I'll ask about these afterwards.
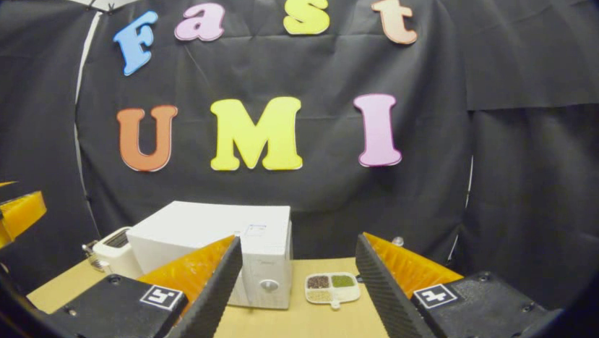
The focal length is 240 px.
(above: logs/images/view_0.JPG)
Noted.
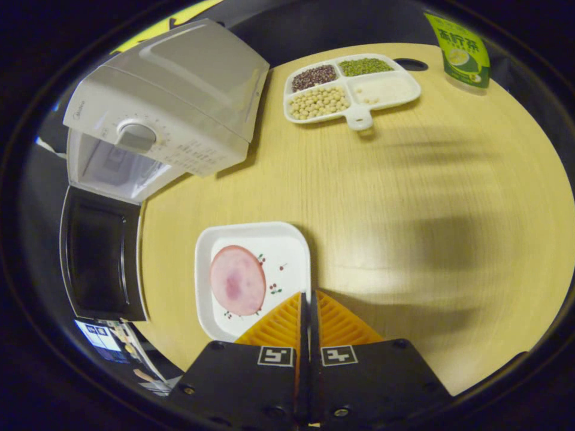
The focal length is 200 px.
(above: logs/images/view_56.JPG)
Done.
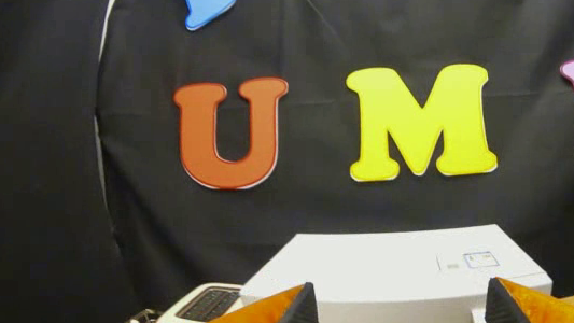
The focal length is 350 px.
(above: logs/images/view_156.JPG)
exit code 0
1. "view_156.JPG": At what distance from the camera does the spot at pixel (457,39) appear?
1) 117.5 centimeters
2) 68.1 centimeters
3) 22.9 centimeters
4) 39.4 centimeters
2
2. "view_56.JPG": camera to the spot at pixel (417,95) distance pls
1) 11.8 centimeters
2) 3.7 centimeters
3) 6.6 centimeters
1
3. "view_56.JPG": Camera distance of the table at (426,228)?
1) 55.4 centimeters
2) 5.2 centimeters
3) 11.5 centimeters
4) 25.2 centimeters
3
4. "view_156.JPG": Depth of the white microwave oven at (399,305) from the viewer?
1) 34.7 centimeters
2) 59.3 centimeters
1
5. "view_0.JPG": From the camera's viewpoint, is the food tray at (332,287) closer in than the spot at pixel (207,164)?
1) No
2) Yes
2
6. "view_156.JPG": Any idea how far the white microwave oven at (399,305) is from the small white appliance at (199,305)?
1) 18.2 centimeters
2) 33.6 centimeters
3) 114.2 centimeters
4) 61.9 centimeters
2
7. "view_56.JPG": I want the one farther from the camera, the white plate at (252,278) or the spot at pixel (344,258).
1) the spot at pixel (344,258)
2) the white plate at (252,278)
2
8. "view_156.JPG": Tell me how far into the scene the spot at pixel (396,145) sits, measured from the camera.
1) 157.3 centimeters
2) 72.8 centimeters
2
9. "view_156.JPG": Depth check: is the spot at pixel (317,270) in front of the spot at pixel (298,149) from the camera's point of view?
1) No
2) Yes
2
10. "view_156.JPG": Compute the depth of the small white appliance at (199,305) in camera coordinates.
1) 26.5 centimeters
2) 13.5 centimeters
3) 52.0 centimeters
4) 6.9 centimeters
3
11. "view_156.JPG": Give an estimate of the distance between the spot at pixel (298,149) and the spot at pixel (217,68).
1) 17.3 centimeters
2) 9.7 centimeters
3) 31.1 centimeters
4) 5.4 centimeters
3
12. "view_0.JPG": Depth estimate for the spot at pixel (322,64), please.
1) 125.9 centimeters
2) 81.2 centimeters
2
